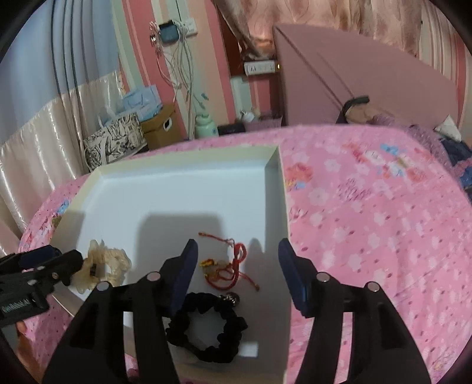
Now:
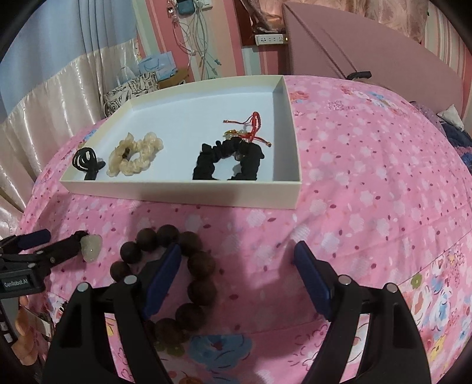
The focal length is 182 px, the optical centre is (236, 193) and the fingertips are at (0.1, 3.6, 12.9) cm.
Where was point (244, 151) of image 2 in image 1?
[223, 312]
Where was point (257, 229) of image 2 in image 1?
out of view
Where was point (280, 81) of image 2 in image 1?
[274, 154]
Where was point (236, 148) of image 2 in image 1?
[214, 304]
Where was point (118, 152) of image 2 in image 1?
[87, 264]
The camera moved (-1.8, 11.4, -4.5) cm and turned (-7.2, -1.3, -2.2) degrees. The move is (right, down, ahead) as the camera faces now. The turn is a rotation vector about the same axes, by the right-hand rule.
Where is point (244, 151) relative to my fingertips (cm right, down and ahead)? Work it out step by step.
Match in image 1: (223, 312)
Lens distortion: too large to triangulate
Estimated depth ≈ 16.6 cm
Right of the camera = (x − centre x) × depth / focal length = (244 − 236) × 16.6 / 182 = 0.7 cm
Down from the camera = (y − centre y) × depth / focal length = (151 − 193) × 16.6 / 182 = -3.8 cm
From the fingertips = (right, down, depth) − fingertips = (0.7, -3.8, 16.6) − (0.1, 3.6, 12.9) = (0.6, -7.4, 3.7) cm
Between the fingers? no
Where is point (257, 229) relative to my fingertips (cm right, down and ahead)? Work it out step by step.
Match in image 1: out of view, so can't triangulate
Estimated depth ≈ 13.6 cm
Right of the camera = (x − centre x) × depth / focal length = (257 − 236) × 13.6 / 182 = 1.6 cm
Down from the camera = (y − centre y) × depth / focal length = (229 − 193) × 13.6 / 182 = 2.7 cm
From the fingertips = (right, down, depth) − fingertips = (1.6, 2.7, 13.6) − (0.1, 3.6, 12.9) = (1.5, -0.9, 0.7) cm
Between the fingers? maybe
